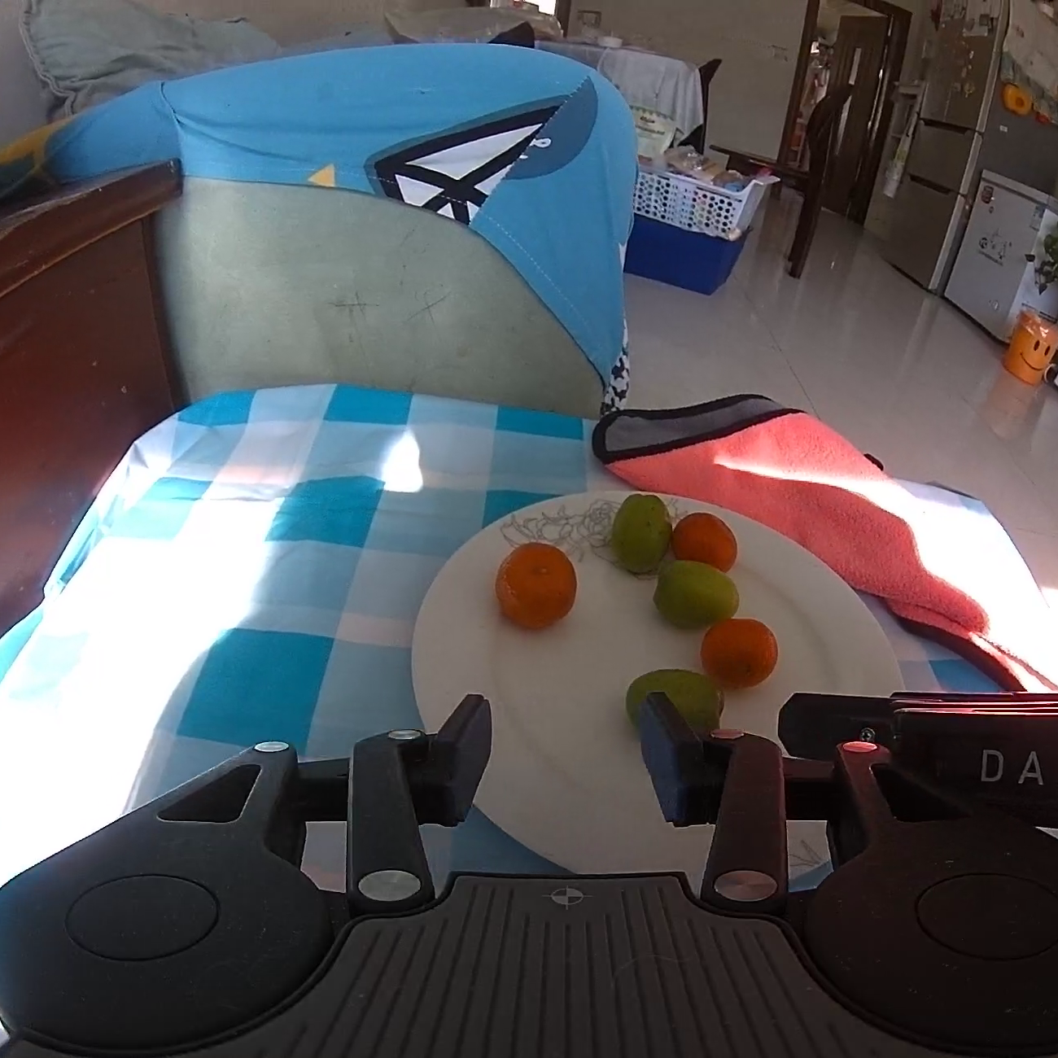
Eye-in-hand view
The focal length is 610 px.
1. Report the depth value at the green fruit @ (697, 596). Answer in a sentence.
The green fruit @ (697, 596) lies at roughly 24.6 centimeters from the camera.
2. Teleop here, how wide is the green fruit @ (697, 596) so I can set the jaws? Answer in a sentence.
From the image, the width of the green fruit @ (697, 596) is estimated at 3.5 centimeters.
3. I'd like the distance from the camera to the blue cover @ (516, 145). Answer in a sentence.
The depth of the blue cover @ (516, 145) is 27.9 centimeters.
4. Distance of the white plate @ (566, 784) from the lens? Answer in a sentence.
The range from the camera to the white plate @ (566, 784) is 19.4 centimeters.
